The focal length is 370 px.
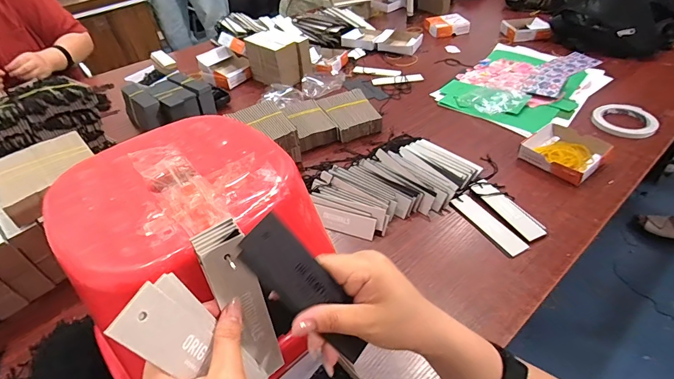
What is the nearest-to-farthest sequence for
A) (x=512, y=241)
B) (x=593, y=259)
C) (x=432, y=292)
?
(x=432, y=292), (x=512, y=241), (x=593, y=259)

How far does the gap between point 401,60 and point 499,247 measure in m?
0.669

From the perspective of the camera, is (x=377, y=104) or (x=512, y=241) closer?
(x=512, y=241)

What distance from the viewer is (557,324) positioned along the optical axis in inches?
45.07

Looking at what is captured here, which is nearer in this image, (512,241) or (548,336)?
(512,241)

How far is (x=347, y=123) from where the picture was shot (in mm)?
727

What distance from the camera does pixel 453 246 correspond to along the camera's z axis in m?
0.520

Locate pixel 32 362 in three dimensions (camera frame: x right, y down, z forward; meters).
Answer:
(-0.355, 0.203, 0.437)

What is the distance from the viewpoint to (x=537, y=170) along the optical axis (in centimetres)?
63.0

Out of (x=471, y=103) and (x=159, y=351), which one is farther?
(x=471, y=103)

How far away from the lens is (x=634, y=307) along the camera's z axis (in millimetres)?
1198

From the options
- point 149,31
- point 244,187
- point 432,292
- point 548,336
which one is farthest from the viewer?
point 149,31

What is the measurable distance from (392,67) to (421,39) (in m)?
0.172

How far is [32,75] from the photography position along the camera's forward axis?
103.5 cm

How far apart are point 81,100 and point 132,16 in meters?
1.307

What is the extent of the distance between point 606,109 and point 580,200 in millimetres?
307

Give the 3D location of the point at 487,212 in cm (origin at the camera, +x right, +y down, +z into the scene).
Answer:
(22.9, 3.6, 55.6)

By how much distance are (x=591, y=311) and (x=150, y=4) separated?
224.2 cm

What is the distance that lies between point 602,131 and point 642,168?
0.122m

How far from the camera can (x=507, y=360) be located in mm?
291

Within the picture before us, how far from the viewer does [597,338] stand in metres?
1.118

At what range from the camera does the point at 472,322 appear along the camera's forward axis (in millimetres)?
433

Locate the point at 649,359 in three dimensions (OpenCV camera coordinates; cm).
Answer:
(91.1, 49.7, 106.2)
